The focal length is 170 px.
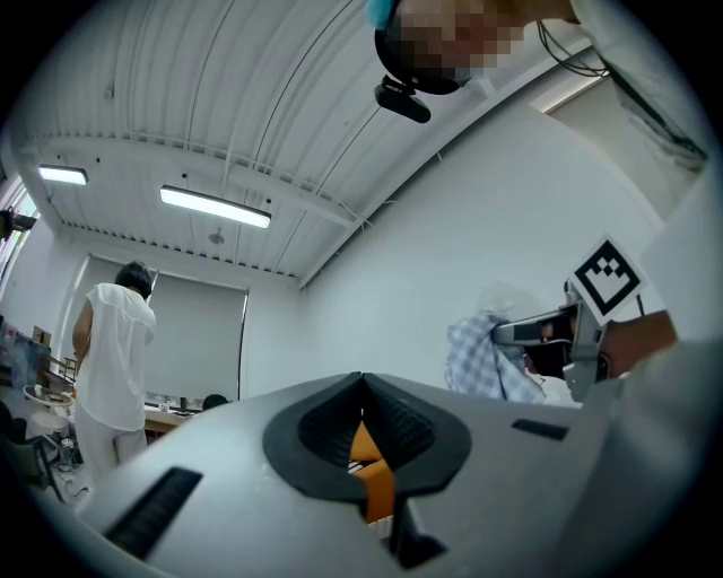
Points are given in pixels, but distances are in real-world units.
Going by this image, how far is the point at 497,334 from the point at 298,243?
275.1 cm

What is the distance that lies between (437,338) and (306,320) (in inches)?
100.40

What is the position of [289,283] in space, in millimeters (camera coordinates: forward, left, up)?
(3385, 1466, 101)

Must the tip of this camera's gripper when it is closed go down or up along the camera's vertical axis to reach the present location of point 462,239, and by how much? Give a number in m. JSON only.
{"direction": "up", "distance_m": 0.414}

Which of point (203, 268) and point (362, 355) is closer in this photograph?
point (362, 355)

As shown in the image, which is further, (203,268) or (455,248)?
(203,268)

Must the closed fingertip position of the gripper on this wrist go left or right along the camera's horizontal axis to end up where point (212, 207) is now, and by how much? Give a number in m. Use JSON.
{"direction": "left", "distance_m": 1.468}

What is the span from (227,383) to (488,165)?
428.9cm

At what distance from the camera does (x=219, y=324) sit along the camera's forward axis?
2.454m

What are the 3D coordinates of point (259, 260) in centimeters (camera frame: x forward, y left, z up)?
(279.9, 182.7, 51.8)

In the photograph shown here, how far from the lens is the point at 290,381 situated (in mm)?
2680

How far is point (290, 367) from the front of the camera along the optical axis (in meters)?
2.779

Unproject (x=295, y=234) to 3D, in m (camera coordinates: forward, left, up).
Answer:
(2.369, 0.961, 0.809)

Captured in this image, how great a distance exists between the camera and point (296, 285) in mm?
3462

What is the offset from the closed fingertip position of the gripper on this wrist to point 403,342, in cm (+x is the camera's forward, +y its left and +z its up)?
(126.2, -35.6, -40.0)

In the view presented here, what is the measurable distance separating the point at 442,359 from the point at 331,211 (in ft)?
6.066

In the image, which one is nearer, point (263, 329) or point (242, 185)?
point (242, 185)

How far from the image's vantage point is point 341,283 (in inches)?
93.26

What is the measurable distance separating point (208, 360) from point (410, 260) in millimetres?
3362

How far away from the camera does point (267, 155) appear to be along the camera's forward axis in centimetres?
130.3

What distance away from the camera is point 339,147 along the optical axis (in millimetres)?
1377

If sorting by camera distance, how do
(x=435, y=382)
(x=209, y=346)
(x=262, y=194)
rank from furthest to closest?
(x=209, y=346)
(x=262, y=194)
(x=435, y=382)

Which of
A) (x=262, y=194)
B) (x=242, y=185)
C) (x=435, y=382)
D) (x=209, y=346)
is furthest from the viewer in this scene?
(x=209, y=346)

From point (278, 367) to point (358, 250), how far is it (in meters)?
2.401

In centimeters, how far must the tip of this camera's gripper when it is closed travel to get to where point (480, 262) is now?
120.5

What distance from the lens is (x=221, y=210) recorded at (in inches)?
53.14

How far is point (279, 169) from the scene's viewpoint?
147.2 cm
